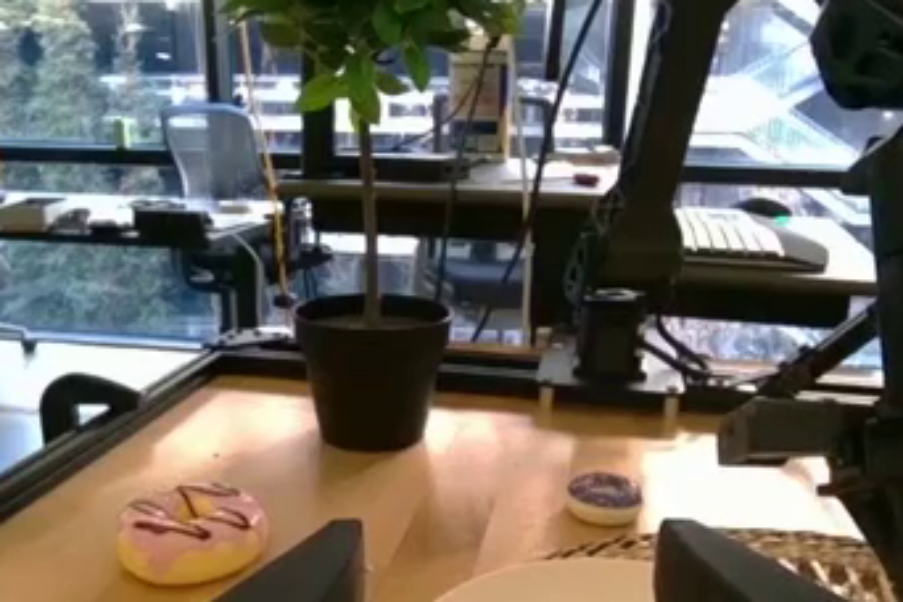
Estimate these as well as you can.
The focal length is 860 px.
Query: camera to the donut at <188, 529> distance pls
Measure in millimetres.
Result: 435 mm
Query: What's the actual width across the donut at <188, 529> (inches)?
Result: 2.9 in
